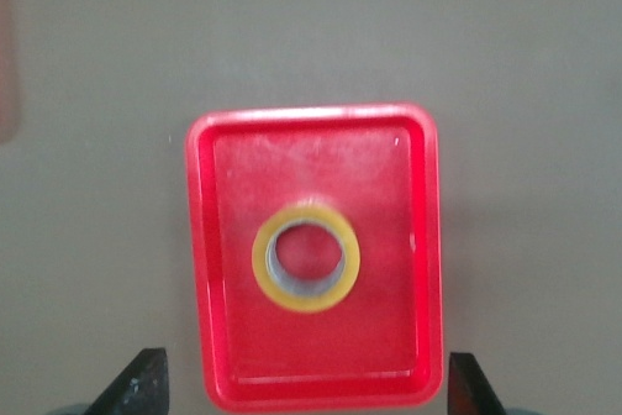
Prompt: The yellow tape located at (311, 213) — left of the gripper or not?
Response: Yes.

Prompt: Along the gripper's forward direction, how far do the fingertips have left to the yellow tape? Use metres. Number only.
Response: 0.329

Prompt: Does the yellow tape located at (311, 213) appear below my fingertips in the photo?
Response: No.

